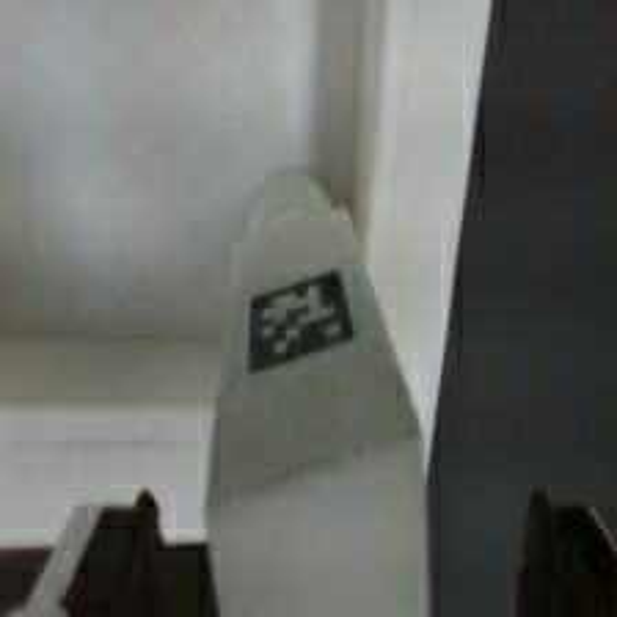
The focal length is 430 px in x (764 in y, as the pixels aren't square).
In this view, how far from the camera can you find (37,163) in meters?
0.137

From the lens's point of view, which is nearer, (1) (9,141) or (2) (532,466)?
(1) (9,141)

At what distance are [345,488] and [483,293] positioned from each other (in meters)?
0.119

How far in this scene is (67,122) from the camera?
135 millimetres

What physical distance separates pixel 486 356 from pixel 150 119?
0.437 feet

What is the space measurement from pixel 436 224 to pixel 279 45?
0.058 m

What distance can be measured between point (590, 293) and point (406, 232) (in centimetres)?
9.6

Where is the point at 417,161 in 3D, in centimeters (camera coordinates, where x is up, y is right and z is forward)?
(2.3, 2.9, 12.2)

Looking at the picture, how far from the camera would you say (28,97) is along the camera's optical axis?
0.434 ft

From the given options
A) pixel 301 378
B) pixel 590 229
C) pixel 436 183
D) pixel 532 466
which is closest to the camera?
pixel 301 378

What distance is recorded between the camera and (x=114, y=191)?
5.57 inches

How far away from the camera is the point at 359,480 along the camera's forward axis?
0.218ft

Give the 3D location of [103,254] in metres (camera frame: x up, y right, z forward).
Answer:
(0.009, -0.070, 0.145)

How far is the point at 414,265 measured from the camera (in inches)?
5.09

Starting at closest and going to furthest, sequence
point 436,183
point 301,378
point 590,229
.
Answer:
point 301,378 < point 436,183 < point 590,229

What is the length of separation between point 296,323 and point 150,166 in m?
0.077

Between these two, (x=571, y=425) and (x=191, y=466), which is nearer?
(x=191, y=466)

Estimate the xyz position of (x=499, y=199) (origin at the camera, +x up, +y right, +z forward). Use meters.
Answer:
(0.021, 0.068, 0.159)

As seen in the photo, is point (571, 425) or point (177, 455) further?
point (571, 425)

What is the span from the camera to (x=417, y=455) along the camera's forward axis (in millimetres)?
67

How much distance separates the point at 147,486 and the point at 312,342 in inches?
3.05

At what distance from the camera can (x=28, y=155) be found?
0.136m

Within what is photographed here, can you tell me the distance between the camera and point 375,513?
0.068m
